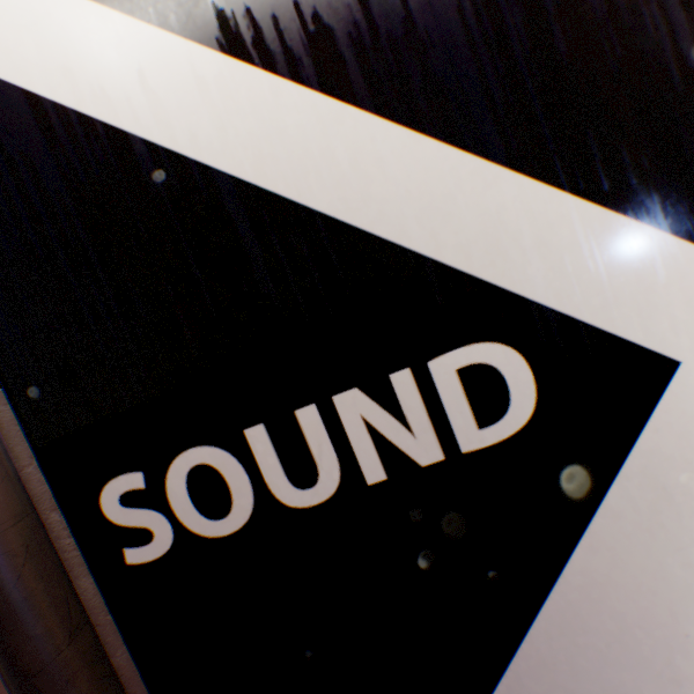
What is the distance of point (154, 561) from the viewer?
1.07 meters

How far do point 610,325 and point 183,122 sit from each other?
1158 millimetres

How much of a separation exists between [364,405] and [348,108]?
0.73m

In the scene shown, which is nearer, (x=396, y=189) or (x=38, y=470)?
(x=396, y=189)

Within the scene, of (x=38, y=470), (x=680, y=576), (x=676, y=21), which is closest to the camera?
(x=676, y=21)

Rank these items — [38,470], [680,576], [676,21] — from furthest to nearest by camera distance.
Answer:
[38,470] → [680,576] → [676,21]

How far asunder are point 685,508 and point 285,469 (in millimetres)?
1016

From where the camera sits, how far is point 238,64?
2.99ft

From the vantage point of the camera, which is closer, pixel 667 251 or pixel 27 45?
pixel 667 251

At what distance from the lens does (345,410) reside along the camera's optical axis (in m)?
0.97

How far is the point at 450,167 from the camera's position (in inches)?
34.9

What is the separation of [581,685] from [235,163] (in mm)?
1647

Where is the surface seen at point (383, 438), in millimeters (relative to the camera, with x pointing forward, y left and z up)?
(966, -96, -243)

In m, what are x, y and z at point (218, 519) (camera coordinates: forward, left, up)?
(1.03, 0.36, -0.49)

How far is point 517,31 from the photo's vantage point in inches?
33.3

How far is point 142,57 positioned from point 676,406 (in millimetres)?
1558

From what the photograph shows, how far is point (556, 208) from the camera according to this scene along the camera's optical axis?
2.86ft

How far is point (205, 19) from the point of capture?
907mm

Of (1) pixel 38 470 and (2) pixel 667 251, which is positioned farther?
(1) pixel 38 470

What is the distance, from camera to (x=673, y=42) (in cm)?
82

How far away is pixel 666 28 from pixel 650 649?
1496 millimetres

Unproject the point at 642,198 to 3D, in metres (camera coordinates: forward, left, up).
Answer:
(0.85, -0.68, 0.34)

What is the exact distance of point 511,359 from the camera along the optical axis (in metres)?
0.92
